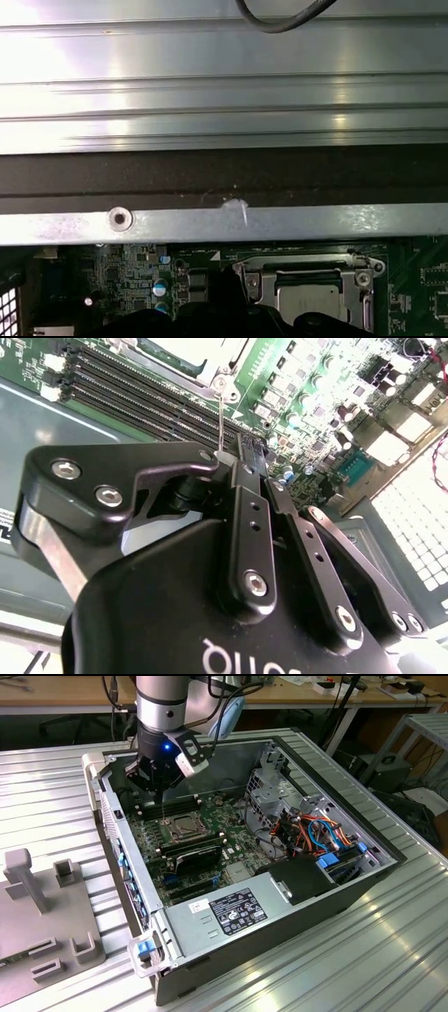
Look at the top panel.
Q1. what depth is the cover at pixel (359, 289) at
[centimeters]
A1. About 21.9 centimeters

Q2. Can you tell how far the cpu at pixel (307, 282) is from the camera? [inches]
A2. About 8.5 inches

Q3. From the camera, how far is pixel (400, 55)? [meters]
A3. About 0.248 meters

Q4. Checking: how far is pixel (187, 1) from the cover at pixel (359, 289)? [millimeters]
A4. About 221 millimeters

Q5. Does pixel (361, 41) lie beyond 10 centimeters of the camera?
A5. Yes

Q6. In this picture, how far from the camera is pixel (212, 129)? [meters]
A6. About 0.251 meters

